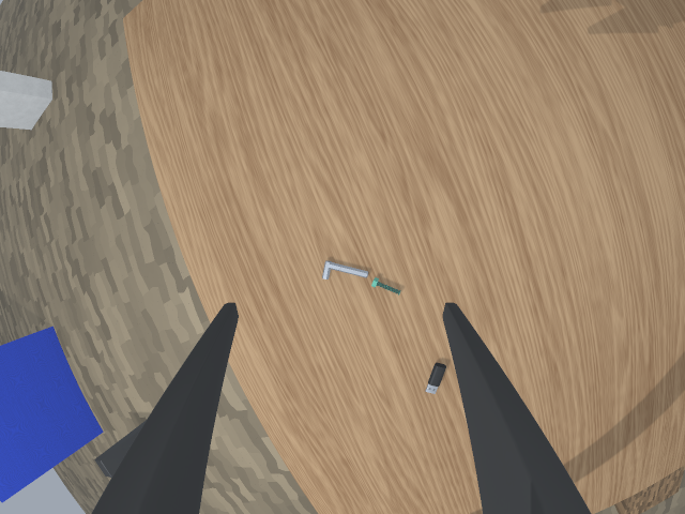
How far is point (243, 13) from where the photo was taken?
0.348 metres

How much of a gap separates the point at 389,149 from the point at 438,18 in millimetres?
170

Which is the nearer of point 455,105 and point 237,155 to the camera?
point 455,105

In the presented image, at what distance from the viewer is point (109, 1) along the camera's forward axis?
1218 mm

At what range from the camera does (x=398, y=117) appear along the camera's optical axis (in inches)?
12.99

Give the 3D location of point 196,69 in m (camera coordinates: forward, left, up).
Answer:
(0.375, 0.198, 0.255)

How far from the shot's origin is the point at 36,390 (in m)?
1.377

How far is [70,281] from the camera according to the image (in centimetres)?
153.6

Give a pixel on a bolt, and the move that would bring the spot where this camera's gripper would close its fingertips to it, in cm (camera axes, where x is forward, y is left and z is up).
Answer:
(384, 286), offset (26.5, -4.6, -1.7)

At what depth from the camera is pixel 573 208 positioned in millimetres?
300

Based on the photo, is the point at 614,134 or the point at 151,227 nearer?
the point at 614,134

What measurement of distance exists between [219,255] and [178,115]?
0.204 meters

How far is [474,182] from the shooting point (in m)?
0.322

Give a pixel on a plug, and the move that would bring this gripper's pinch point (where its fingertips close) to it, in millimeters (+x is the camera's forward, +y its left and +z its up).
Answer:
[436, 377], offset (263, -107, -122)

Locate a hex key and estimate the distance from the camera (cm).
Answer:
[341, 269], 36.2 cm

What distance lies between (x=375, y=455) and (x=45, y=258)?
234.4cm

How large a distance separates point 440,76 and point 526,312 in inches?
10.73

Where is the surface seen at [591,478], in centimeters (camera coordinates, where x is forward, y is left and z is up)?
(32.9, -37.9, -33.6)

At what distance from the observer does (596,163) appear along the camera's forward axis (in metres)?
0.284

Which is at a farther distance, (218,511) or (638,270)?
(218,511)
